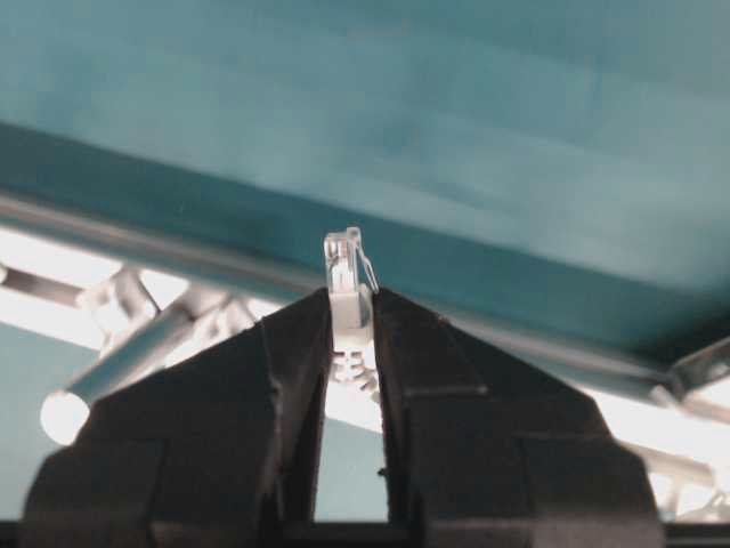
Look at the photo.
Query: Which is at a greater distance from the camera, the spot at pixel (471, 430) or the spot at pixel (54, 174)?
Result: The spot at pixel (54, 174)
